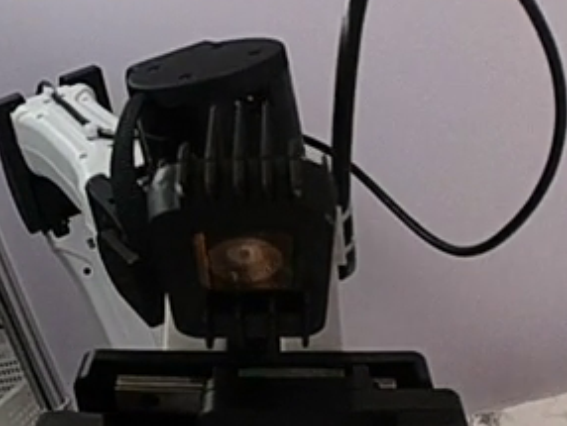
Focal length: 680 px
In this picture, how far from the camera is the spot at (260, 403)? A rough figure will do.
17 centimetres.

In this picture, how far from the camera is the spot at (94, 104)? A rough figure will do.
43 centimetres.

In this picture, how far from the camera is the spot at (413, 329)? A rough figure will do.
75 centimetres.

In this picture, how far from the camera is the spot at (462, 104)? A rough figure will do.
68 centimetres.

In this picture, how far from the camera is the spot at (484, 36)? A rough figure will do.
66 centimetres.

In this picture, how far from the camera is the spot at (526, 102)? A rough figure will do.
67 centimetres.

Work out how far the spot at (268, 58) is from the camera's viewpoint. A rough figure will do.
22 centimetres.

